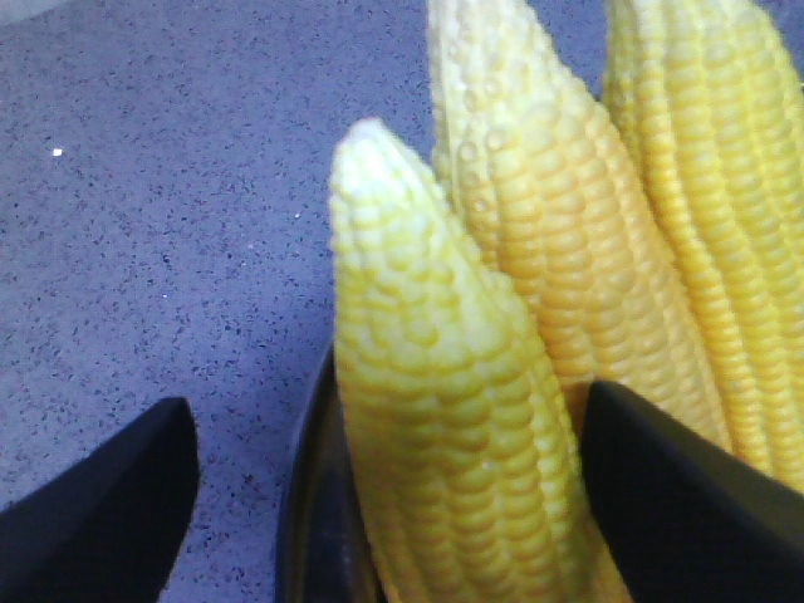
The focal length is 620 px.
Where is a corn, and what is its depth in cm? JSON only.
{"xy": [465, 446], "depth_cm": 9.9}
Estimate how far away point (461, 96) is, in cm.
12.1
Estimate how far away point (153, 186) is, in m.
0.32
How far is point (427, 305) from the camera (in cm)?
9.4
